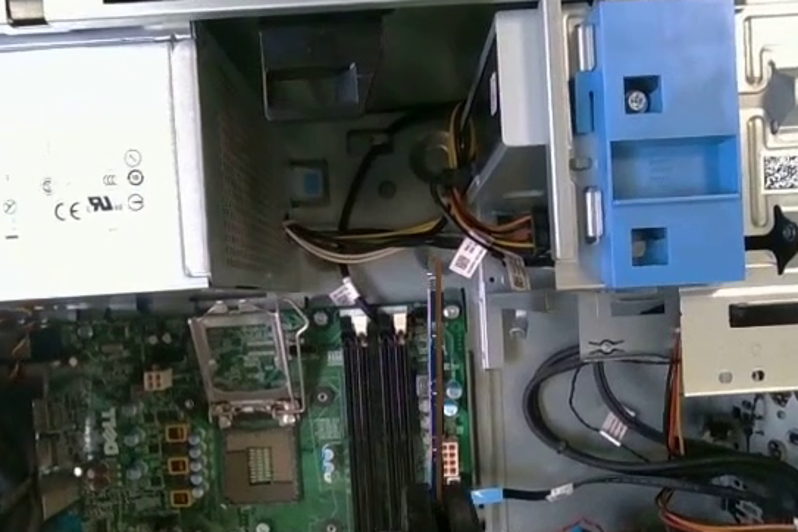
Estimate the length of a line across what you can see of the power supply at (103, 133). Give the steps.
Actual size ≈ 7.9 cm
Endpoints: (99, 33), (111, 293)
Size in the image = √((111 − 99)² + (293 − 33)²) = 260 px
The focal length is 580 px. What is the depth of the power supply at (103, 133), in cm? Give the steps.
Distance = focal length × actual size / size in the image = 580 × 7.9 / 260 = 17.6 cm
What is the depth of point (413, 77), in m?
0.256
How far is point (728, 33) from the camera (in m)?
0.164
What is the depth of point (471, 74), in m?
0.251
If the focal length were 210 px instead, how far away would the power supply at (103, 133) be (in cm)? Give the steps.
Distance = focal length × actual size / size in the image = 210 × 7.9 / 260 = 6.4 cm
